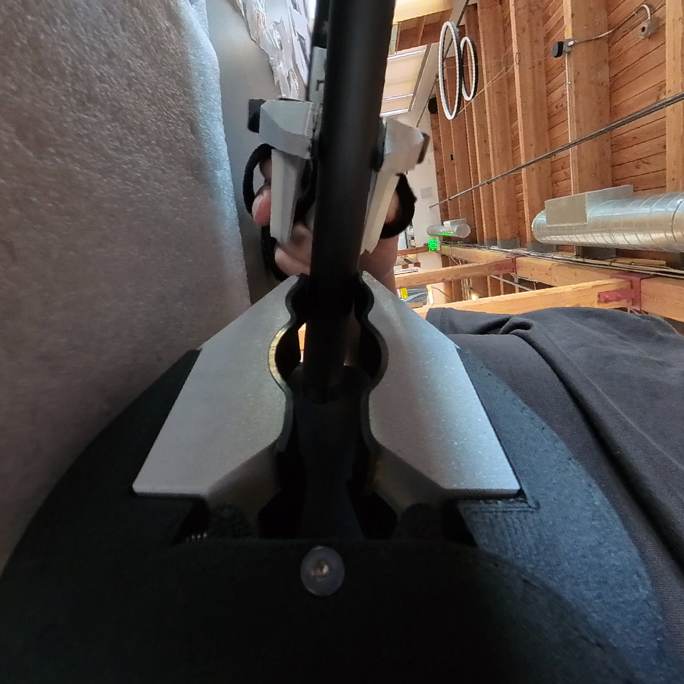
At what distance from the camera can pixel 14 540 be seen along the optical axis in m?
0.063

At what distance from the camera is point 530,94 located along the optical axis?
434.9 centimetres

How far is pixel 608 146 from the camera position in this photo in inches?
134.91

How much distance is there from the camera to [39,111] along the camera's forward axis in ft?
0.235

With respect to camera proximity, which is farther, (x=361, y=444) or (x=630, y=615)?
(x=361, y=444)

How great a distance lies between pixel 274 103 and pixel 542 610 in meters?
0.161

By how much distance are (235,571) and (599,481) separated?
0.753ft

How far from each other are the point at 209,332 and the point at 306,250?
9.6 centimetres

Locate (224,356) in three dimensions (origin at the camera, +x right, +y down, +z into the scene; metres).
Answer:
(-0.029, 0.003, 0.093)

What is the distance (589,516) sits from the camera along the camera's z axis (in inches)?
2.50

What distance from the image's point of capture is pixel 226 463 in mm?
70

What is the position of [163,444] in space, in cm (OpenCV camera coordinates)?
(-3.4, 1.9, 7.3)

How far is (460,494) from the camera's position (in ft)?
0.218

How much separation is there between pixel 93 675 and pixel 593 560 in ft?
0.216

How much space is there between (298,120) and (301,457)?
0.526ft

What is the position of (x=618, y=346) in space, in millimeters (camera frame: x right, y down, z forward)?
(218, 1, 302)

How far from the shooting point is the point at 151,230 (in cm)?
10.7

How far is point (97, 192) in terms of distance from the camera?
0.284 ft

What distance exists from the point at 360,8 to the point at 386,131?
0.114 feet

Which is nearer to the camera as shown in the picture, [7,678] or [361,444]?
[7,678]
